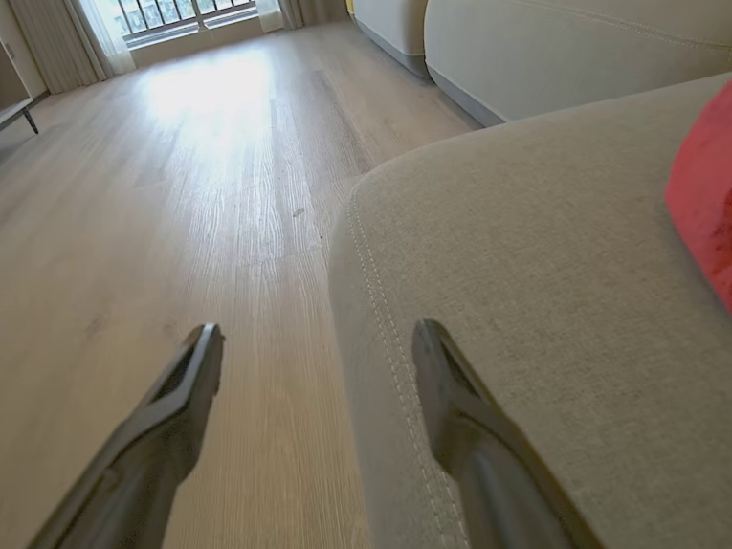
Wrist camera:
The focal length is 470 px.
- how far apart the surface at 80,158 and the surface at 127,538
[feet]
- 6.5 feet
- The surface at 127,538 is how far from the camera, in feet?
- 0.2 feet
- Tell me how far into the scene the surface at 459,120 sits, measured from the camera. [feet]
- 4.3 feet
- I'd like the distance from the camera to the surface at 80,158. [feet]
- 5.5 feet
